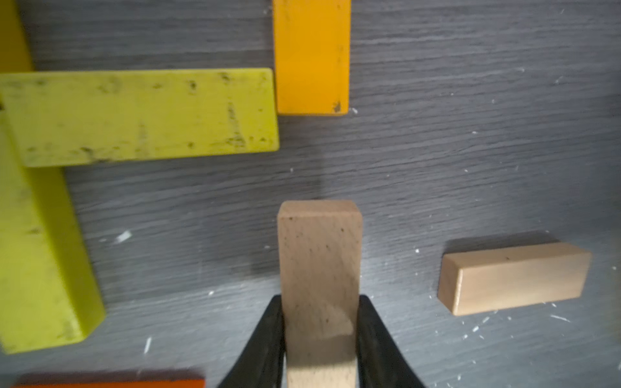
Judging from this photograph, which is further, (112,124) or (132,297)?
(132,297)

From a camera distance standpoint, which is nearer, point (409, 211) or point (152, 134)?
point (152, 134)

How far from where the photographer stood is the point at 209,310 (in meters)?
0.112

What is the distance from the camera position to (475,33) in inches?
4.11

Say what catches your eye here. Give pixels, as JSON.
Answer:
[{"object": "flat orange wooden plank", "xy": [110, 387]}, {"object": "long yellow-green wooden plank", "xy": [40, 255]}]

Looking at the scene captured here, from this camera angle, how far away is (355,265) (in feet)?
0.245

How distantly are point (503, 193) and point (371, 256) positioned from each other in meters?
0.085

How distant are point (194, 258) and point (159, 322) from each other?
0.037m

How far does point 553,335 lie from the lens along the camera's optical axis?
0.527ft

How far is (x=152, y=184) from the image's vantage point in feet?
0.312

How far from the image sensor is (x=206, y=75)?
0.078 m

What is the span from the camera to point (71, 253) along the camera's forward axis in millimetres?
89

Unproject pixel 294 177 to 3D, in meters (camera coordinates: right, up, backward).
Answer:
(-0.010, 0.005, -0.104)

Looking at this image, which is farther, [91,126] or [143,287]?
[143,287]

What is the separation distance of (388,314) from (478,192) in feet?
0.277

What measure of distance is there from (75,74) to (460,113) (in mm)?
160

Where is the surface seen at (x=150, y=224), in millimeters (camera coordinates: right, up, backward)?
(-75, -16, -98)

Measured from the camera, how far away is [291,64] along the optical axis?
83 mm
